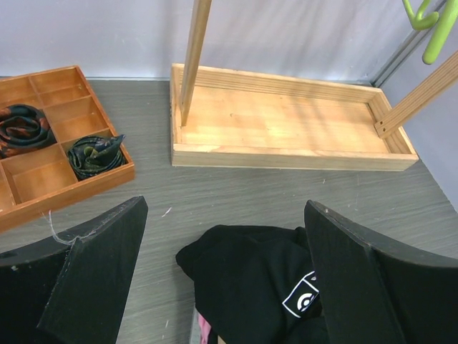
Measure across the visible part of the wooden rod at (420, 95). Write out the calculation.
True size ≈ 4.4 cm
Opposite edges: (414, 89), (427, 103)
Size in pixels = √((427 − 414)² + (103 − 89)²) = 19 px
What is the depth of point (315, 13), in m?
0.639
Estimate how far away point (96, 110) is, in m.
0.534
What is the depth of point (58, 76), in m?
0.539
